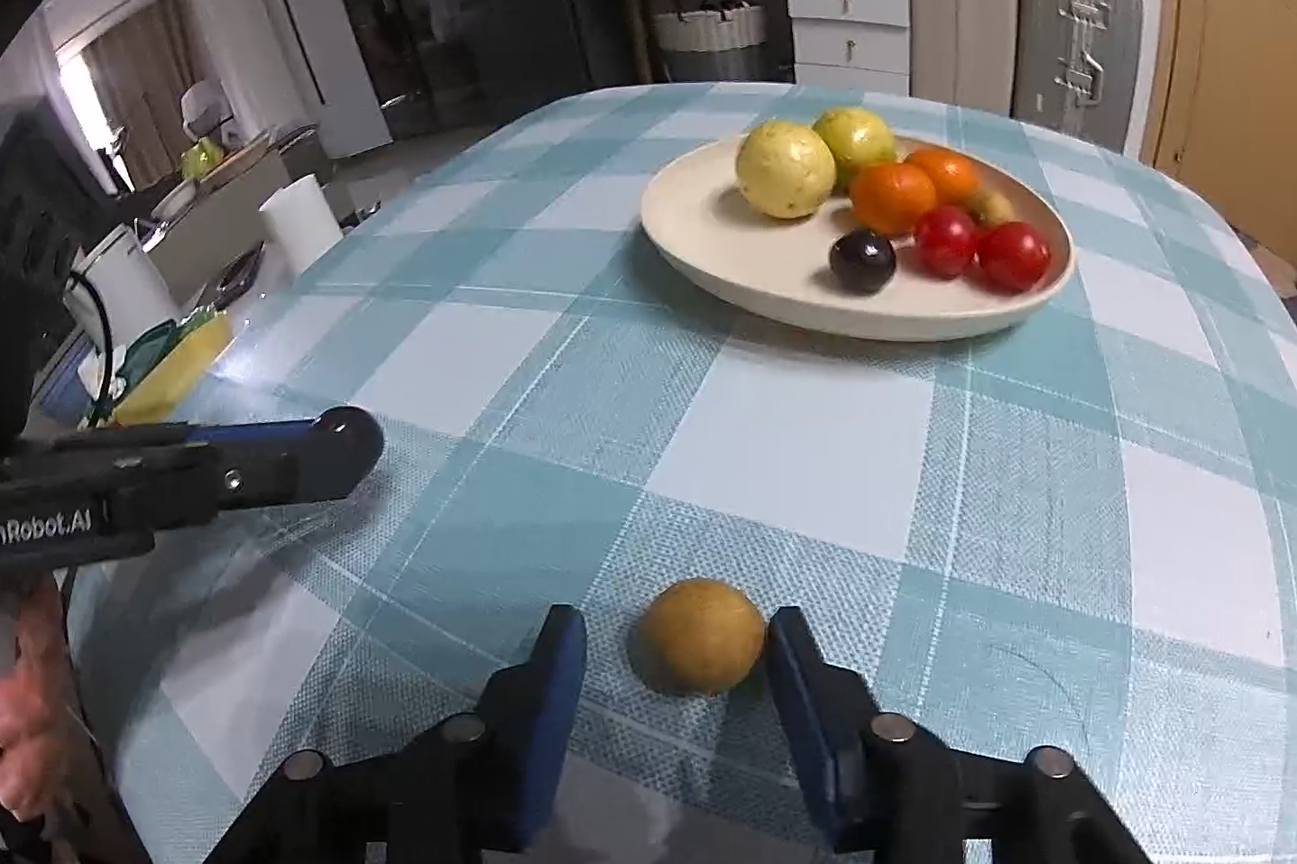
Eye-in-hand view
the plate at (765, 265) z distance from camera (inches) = 8.6
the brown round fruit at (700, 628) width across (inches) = 0.9
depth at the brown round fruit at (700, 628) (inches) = 4.4
